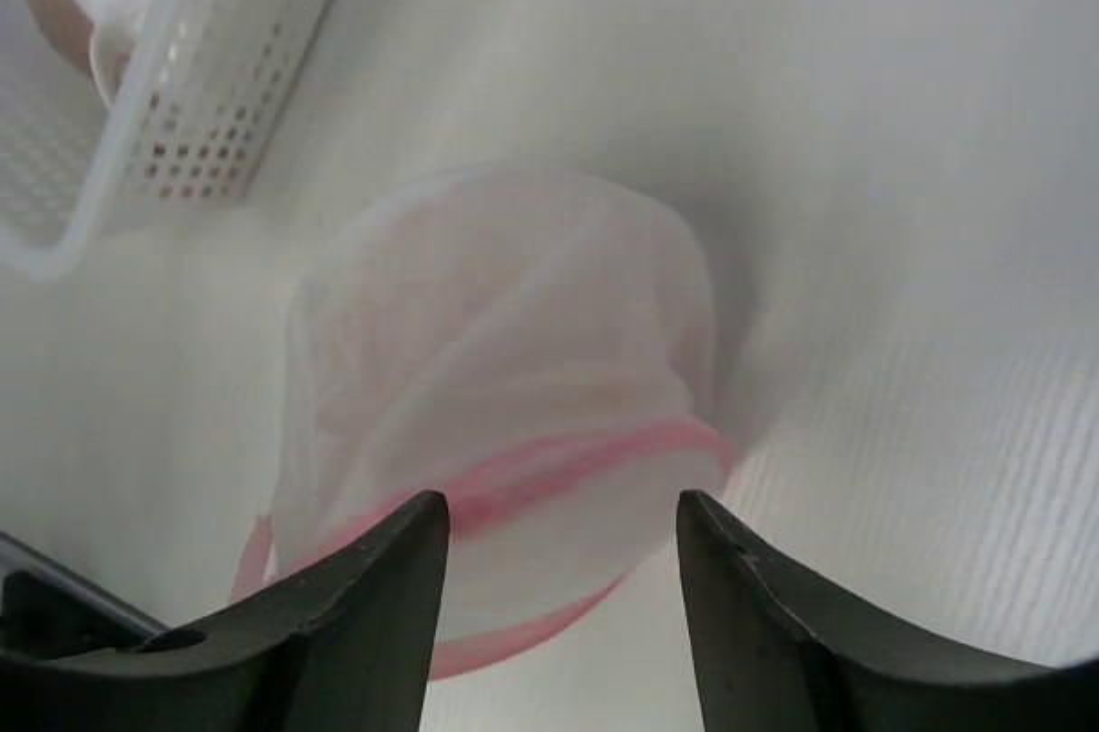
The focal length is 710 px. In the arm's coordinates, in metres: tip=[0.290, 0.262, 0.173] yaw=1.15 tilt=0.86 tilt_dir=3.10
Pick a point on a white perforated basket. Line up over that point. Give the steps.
White perforated basket: pixel (65, 187)
Going straight down, the gripper lands at: (714, 423)
Gap right in the picture ≈ -0.299 m
Gap up in the picture ≈ 0.106 m
Picture right, in the arm's axes = (cos(yaw), sin(yaw)) = (cos(1.15), sin(1.15)) = (0.408, 0.913)
Picture up, in the arm's axes = (-sin(yaw), cos(yaw)) = (-0.913, 0.408)
Move = gap right × picture right + gap up × picture up = -0.299 × (0.408, 0.913) + 0.106 × (-0.913, 0.408) = (-0.219, -0.230) m
Goal = tip + move = (0.290, 0.262) + (-0.219, -0.230) = (0.071, 0.032) m
Length of the move = √((-0.219)² + (-0.230)²) = 0.318 m
Lined up before the move (within 0.02 m)? 0.318 ≥ 0.02, so no
